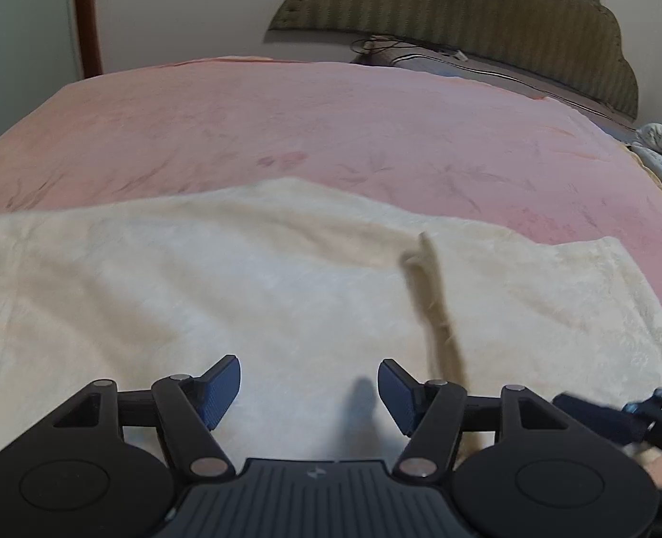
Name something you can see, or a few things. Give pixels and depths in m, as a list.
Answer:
- pink bedspread (319,131): 0.391 m

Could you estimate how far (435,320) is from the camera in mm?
196

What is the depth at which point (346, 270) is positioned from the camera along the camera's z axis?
220 millimetres

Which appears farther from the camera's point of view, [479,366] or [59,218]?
[59,218]

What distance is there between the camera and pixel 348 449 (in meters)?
0.144

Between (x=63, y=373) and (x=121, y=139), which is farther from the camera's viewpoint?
(x=121, y=139)

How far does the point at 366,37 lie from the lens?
1.232 meters

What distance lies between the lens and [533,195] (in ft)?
1.121

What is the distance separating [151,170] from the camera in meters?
0.301

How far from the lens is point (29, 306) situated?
15.8 centimetres

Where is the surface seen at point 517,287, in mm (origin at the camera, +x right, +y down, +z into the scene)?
(122, 11, 211)

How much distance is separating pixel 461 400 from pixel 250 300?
0.128 metres

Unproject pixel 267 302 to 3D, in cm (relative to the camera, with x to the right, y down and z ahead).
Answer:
(-3.4, 1.8, 19.1)

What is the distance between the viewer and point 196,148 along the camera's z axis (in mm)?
339

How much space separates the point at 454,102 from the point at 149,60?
4.313 feet

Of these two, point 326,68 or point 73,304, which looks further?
point 326,68

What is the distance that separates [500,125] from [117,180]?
53.3cm

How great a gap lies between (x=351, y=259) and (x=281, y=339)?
0.075 metres
